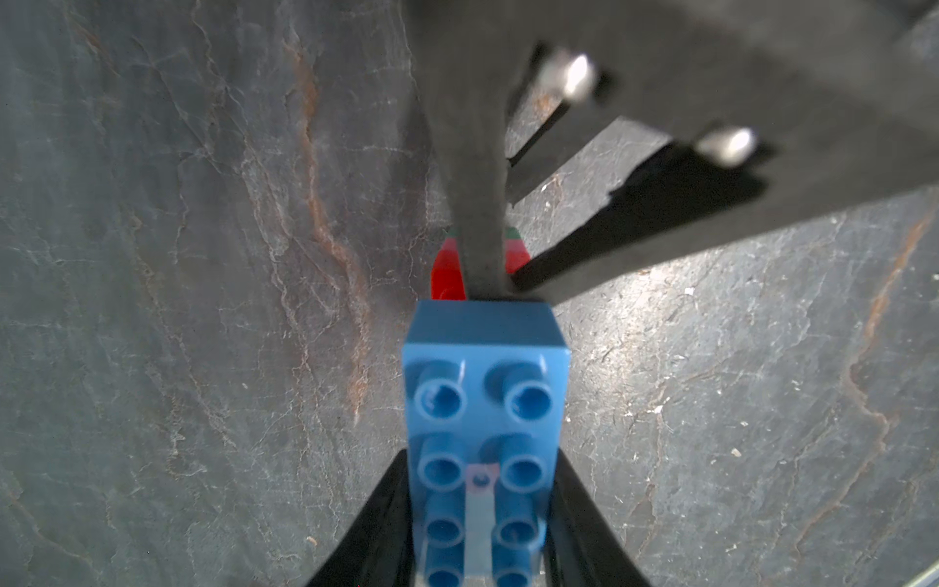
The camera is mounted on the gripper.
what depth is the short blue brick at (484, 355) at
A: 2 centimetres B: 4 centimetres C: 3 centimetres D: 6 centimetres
D
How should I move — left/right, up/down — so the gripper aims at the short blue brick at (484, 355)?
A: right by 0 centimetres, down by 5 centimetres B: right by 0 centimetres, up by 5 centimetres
B
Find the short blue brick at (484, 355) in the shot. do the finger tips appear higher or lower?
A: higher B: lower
B
